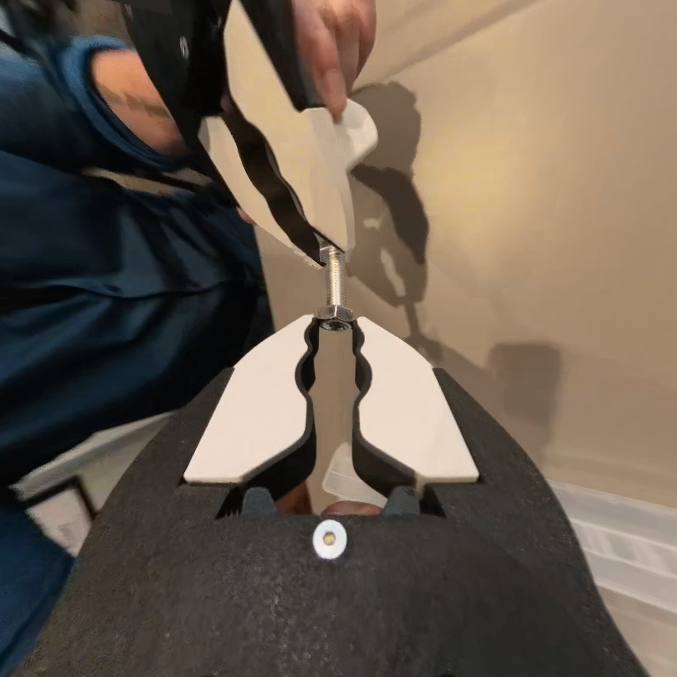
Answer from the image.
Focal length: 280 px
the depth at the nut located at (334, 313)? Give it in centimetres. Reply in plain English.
From where the picture was taken, the nut located at (334, 313) is about 12.9 cm away.

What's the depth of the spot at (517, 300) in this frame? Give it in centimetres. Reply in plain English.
The spot at (517, 300) has a depth from the camera of 22.7 cm.

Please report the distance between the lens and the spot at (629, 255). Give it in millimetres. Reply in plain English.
The estimated depth of the spot at (629, 255) from the camera is 193 mm.

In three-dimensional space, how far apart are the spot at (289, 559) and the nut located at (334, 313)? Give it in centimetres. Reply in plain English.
The estimated distance from the nut located at (334, 313) to the spot at (289, 559) is 9.5 cm.

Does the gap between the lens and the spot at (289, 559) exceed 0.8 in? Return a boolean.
True

